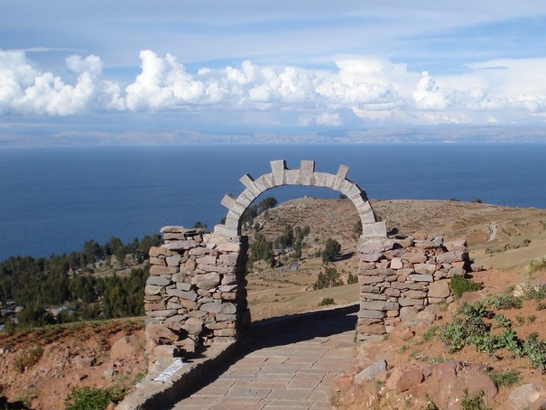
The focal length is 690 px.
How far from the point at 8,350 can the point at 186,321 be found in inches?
178

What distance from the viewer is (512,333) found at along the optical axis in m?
9.24

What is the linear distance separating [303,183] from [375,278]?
2445mm

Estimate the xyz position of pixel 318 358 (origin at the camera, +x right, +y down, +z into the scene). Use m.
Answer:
(0.88, 3.00, 13.37)

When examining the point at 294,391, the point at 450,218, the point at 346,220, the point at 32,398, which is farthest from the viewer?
the point at 346,220

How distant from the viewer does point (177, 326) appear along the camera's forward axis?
554 inches

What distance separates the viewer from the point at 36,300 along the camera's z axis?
39098 mm

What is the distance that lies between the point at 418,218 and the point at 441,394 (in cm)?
4567

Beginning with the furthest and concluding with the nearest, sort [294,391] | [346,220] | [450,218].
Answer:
1. [346,220]
2. [450,218]
3. [294,391]

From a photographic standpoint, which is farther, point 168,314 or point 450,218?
point 450,218

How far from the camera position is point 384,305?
13.1 metres

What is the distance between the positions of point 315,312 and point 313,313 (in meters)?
0.10

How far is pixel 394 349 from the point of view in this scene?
10893mm

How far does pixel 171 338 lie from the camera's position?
13.6 m

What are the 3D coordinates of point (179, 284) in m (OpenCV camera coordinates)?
(-1.87, 1.61, 13.98)

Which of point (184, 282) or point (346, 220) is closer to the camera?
point (184, 282)

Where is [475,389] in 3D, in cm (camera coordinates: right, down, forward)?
(241, 220, 796)

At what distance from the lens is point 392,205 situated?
2384 inches

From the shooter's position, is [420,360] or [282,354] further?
[282,354]

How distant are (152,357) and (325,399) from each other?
3.90m

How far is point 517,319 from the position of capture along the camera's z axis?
1004 cm

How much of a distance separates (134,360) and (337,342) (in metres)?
4.17

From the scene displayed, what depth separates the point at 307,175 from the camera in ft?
45.0
